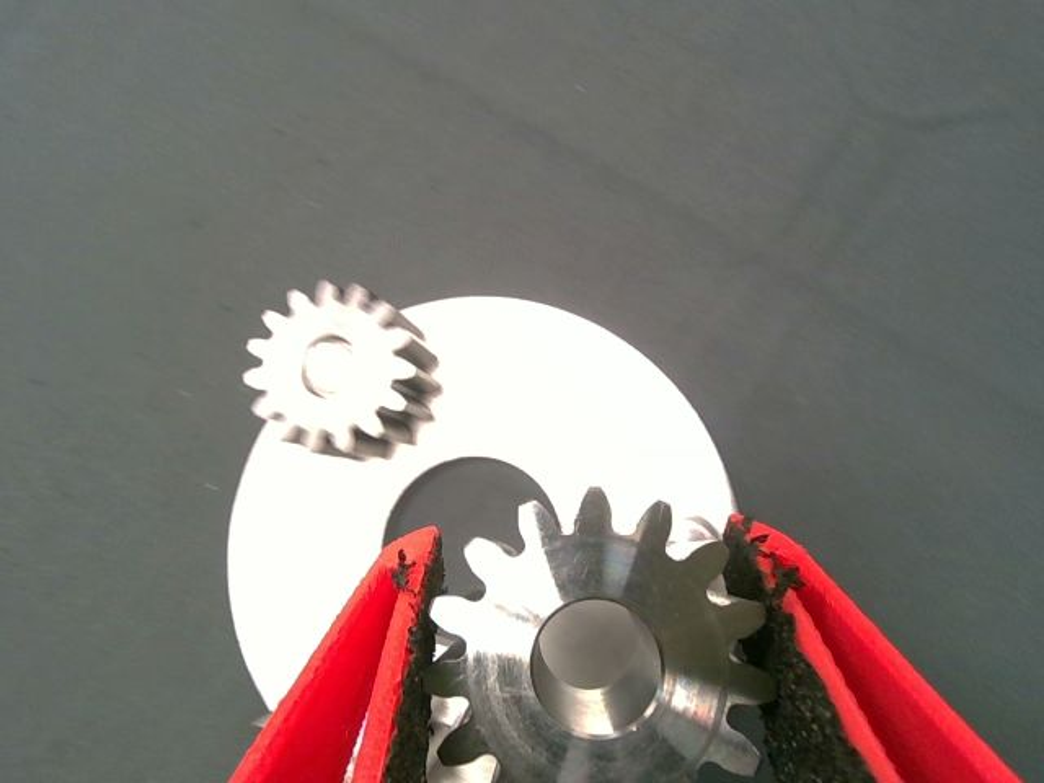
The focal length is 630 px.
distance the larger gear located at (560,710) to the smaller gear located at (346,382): 104 mm
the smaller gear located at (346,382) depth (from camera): 156 mm
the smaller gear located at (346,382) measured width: 48 mm
